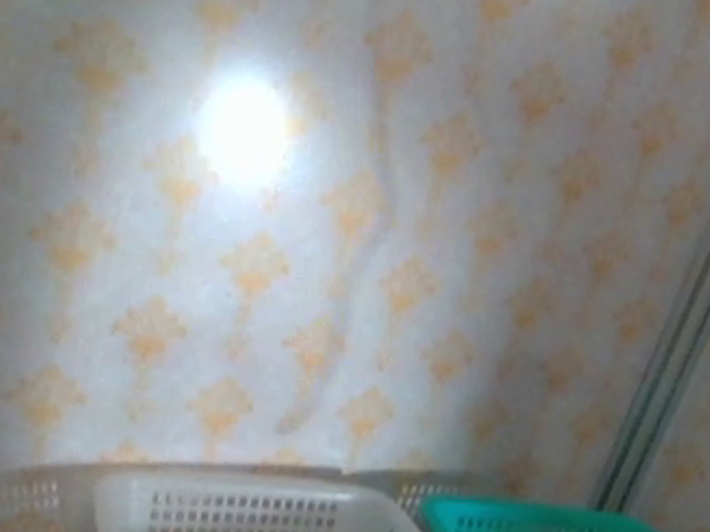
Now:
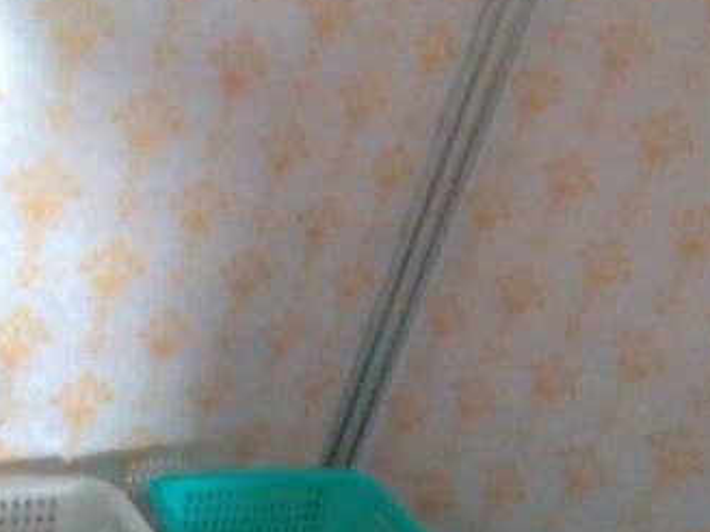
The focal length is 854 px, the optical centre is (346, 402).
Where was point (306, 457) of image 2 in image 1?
[574, 501]
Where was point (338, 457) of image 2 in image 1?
[608, 504]
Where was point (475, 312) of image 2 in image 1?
out of view
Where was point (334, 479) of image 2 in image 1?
[607, 521]
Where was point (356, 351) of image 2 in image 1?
[631, 396]
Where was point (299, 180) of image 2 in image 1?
[588, 211]
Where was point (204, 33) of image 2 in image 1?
[509, 62]
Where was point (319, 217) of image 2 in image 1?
[604, 250]
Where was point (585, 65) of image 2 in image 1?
out of view
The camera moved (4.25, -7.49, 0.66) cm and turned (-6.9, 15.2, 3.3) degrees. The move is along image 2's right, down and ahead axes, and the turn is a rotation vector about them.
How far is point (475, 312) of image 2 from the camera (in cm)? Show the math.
Same point in image 1: out of view, so can't triangulate
Depth: about 89.6 cm
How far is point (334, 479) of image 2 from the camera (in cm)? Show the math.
Same point in image 1: (607, 521)
Lens distortion: small
Corrected for the turn = (607, 521) rotated by (6.9, -15.2, -3.3) degrees = (375, 406)
Disparity in y = 406 - 479 = -73 px
Pixels from centre = 406 - 402 = 4 px
Depth = (focal length * move down - pixels from centre * move ahead) / disparity = (854 * (-7.49) - 4 * 0.66) / (-73) = (-6396.46 - 2.64) / (-73) = -6399.1 / (-73) = 87.7 cm
